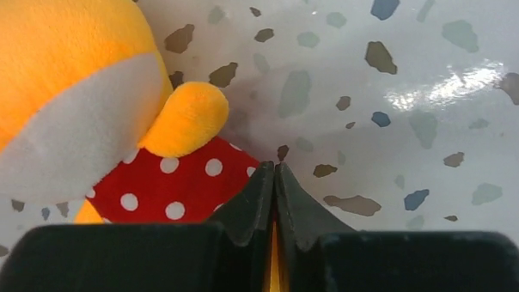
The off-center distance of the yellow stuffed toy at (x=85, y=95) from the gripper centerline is 0.068 metres left.
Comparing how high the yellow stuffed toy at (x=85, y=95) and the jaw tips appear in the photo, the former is higher.
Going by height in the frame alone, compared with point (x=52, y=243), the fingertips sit higher.
